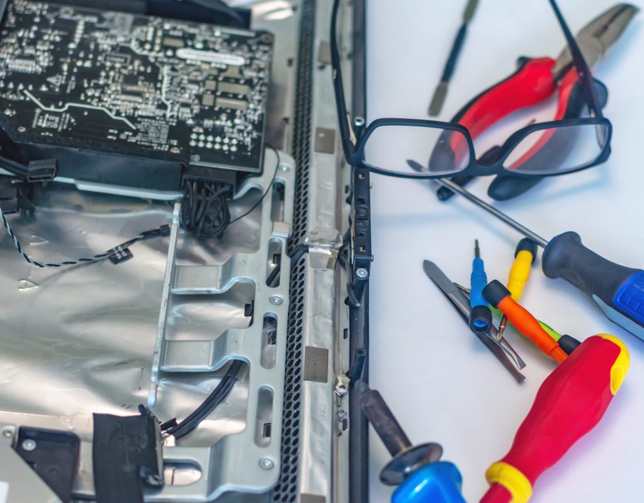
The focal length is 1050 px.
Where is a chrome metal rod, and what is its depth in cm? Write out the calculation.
Position in the image: (492, 210)
Edges: (437, 178), (546, 244)
Size in the image = √((546 - 437)² + (244 - 178)²) = 127 px
Physical size ≈ 7.2 cm
Depth = focal length × physical size / size in the image = 1050 × 7.2 / 127 = 59.5 cm
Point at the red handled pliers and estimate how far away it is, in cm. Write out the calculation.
Position in the image: (538, 92)
Edges: (445, 198), (626, 5)
Size in the image = √((626 - 445)² + (198 - 5)²) = 265 px
Physical size ≈ 16.2 cm
Depth = focal length × physical size / size in the image = 1050 × 16.2 / 265 = 64.2 cm
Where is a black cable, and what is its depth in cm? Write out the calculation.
Position in the image: (208, 402)
Edges: (175, 437), (243, 363)
Size in the image = √((243 - 175)² + (437 - 363)²) = 100 px
Physical size ≈ 5.0 cm
Depth = focal length × physical size / size in the image = 1050 × 5.0 / 100 = 52.5 cm
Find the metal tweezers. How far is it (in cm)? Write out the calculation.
Position in the image: (463, 312)
Edges: (424, 261), (524, 378)
Size in the image = √((524 - 424)² + (378 - 261)²) = 154 px
Physical size ≈ 8.3 cm
Depth = focal length × physical size / size in the image = 1050 × 8.3 / 154 = 56.6 cm
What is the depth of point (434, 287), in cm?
57.9
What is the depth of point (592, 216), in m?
0.615
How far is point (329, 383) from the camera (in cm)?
51.7
